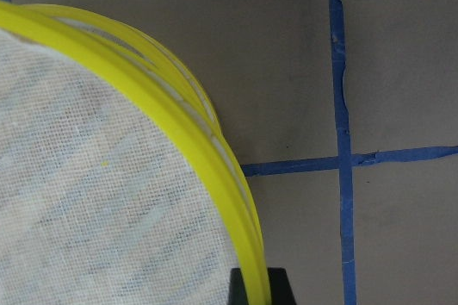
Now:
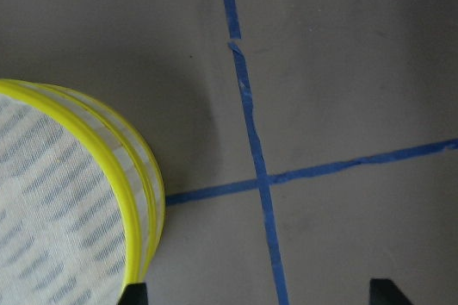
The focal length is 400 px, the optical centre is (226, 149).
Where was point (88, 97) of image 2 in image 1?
[147, 36]
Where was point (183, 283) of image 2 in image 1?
hidden
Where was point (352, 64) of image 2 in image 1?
out of view
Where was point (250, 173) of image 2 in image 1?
[331, 150]
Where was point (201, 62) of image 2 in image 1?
[287, 6]
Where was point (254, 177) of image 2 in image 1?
[335, 154]
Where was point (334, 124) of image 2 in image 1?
[443, 99]
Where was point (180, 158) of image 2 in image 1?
[248, 122]
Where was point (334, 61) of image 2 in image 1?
[455, 20]
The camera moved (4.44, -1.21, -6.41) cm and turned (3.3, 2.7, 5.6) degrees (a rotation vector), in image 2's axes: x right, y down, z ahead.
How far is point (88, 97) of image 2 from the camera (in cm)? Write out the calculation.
Same point in image 1: (147, 36)
Lens distortion: small
Without the rotation = (147, 36) rotated by (-3.3, -2.7, -5.6) degrees = (119, 68)
Shift in x = 119 - 88 = 31 px
Pixels from centre = 119 - 226 = -107 px
Depth = (focal length * move right - pixels from centre * move ahead) / shift = (400 * 4.44 - (-107) * (-6.41)) / 31 = (1776 - 685.87) / 31 = 1090.13 / 31 = 35.2 cm
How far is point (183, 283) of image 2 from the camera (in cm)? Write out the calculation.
Same point in image 1: hidden, so can't triangulate
Estimated depth ≈ 38.9 cm
